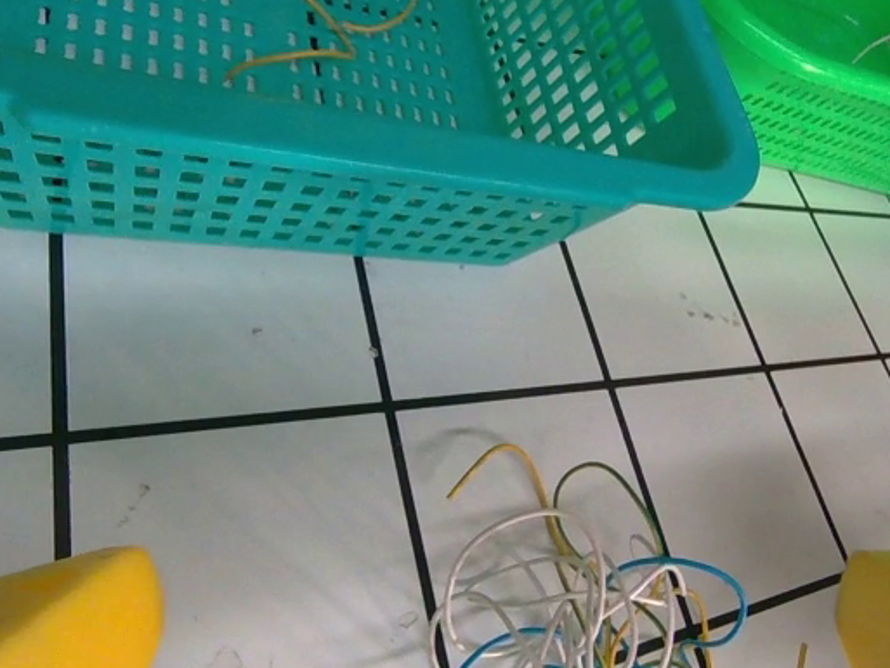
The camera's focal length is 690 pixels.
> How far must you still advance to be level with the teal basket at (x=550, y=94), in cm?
23.5 centimetres
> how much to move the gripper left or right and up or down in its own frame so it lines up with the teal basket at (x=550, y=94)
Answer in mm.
24 millimetres right, 34 millimetres up
